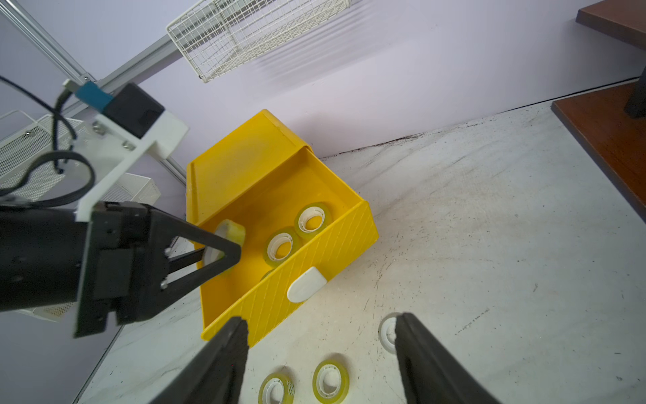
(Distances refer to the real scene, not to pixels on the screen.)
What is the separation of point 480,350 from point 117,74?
899mm

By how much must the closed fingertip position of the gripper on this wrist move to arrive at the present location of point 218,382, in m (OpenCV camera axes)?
(-0.032, 0.002, -0.026)

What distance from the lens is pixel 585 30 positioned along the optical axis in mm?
377

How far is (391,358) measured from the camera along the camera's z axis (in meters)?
0.305

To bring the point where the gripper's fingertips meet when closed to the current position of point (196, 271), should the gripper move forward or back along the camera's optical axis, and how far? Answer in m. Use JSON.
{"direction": "forward", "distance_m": 0.082}

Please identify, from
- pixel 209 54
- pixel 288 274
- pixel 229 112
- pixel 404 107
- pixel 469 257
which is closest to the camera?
pixel 288 274

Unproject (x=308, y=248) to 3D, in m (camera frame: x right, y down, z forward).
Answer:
(-0.009, 0.043, 0.204)

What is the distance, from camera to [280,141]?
0.333m

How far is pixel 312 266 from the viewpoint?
217mm

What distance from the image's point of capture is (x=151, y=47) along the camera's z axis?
20.37 inches

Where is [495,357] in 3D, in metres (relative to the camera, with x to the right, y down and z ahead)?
(0.207, 0.175, 0.265)

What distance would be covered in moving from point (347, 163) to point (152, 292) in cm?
51.1

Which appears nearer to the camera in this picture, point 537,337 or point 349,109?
point 537,337

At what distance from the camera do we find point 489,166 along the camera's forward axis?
0.424 meters

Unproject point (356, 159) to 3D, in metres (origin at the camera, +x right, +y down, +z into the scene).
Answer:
(0.100, -0.092, 0.597)

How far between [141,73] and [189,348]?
0.630m

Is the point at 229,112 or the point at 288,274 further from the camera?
the point at 229,112

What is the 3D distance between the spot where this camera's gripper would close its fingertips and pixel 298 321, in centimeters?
33.1

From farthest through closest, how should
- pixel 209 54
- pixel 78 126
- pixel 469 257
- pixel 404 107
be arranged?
1. pixel 404 107
2. pixel 209 54
3. pixel 469 257
4. pixel 78 126

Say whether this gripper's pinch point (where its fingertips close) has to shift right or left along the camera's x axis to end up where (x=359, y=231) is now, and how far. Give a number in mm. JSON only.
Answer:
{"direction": "right", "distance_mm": 40}

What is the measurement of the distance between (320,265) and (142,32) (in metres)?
0.643

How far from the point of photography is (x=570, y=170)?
0.360 meters

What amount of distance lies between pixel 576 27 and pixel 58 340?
118.2 centimetres

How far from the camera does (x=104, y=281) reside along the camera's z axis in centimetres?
12.6

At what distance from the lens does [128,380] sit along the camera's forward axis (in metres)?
0.456

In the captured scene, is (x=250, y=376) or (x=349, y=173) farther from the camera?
(x=349, y=173)

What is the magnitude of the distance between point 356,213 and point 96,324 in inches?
7.32
